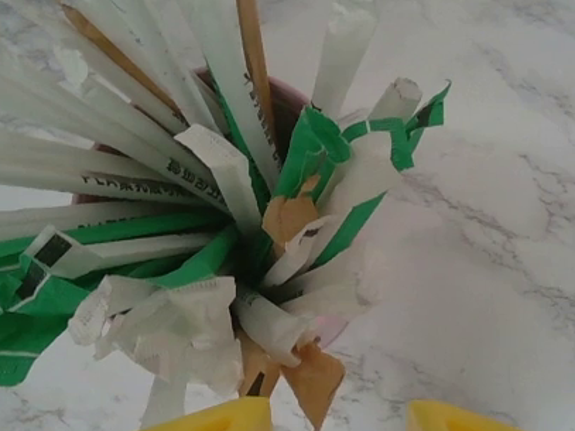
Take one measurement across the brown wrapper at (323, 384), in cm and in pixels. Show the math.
True size ≈ 1.2 cm
Edges: (297, 397), (344, 375)
Apparent size = √((344 - 297)² + (397 - 375)²) = 52 px
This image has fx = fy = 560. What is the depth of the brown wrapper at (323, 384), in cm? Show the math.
Distance from the camera = focal length × true size / apparent size = 560 × 1.2 / 52 = 12.9 cm
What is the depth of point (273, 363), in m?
0.138
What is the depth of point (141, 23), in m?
0.160
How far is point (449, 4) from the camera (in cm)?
37.9
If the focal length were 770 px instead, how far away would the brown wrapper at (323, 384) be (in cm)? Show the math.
Distance from the camera = focal length × true size / apparent size = 770 × 1.2 / 52 = 17.8 cm
